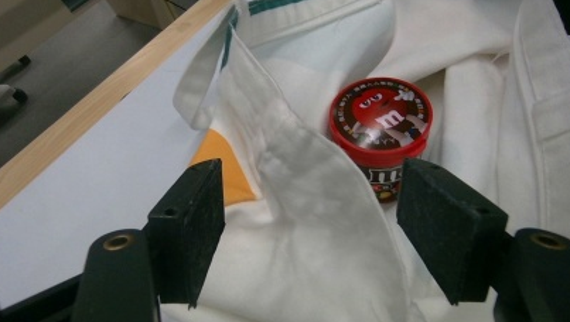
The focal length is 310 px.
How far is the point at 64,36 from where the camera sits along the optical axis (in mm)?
1768

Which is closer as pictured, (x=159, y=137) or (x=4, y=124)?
(x=159, y=137)

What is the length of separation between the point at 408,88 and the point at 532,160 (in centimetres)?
9.8

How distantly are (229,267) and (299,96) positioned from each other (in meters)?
0.14

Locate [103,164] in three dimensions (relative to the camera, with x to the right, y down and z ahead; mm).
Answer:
(-192, 4, 319)

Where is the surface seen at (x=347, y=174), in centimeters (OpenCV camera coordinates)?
(2.6, 0.6, 13.0)

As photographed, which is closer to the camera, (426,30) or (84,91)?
(426,30)

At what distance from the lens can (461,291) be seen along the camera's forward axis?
72 millimetres

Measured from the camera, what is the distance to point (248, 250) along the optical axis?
0.17 m

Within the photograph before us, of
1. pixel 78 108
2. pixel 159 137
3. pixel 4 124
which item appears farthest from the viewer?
pixel 4 124

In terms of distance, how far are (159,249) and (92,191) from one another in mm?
286

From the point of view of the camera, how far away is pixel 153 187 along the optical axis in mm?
291

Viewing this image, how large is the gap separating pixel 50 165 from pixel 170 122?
14.5cm

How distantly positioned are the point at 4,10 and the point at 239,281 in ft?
4.58

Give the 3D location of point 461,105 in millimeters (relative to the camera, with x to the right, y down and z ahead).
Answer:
(131, -41, 228)

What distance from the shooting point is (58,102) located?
4.684 ft

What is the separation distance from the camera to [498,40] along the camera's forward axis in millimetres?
243

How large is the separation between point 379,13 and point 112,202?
310mm

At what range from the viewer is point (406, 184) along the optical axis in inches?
3.80

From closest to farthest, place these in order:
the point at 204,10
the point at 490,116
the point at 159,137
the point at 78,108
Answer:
the point at 490,116, the point at 159,137, the point at 78,108, the point at 204,10

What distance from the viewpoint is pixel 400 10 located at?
0.29 m

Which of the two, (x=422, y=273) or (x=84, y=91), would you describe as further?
(x=84, y=91)

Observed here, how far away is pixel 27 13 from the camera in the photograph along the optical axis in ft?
3.50
